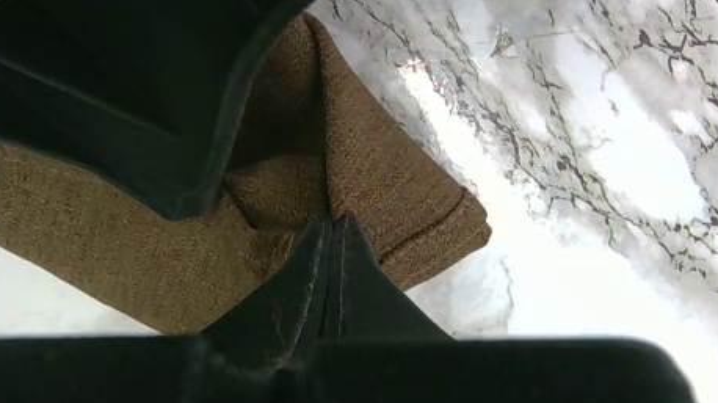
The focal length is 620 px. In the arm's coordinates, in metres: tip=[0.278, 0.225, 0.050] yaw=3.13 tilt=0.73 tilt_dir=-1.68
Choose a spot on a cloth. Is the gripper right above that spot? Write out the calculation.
Cloth: pixel (320, 151)
Going straight down, the gripper lands at: (331, 198)
Offset right in the image ≈ -0.003 m
Offset up in the image ≈ 0.017 m
Image right, in the arm's axes = (cos(yaw), sin(yaw)) = (cos(3.13), sin(3.13)) = (-1.000, 0.012)
Image up, in the arm's axes = (-sin(yaw), cos(yaw)) = (-0.012, -1.000)
Move = offset right × image right + offset up × image up = -0.003 × (-1.000, 0.012) + 0.017 × (-0.012, -1.000) = (0.003, -0.017) m
Goal = tip + move = (0.278, 0.225) + (0.003, -0.017) = (0.281, 0.208) m
Distance to move = √(0.003² + (-0.017)²) = 0.017 m
Lined up (within 0.02 m)? 0.017 < 0.02, so yes
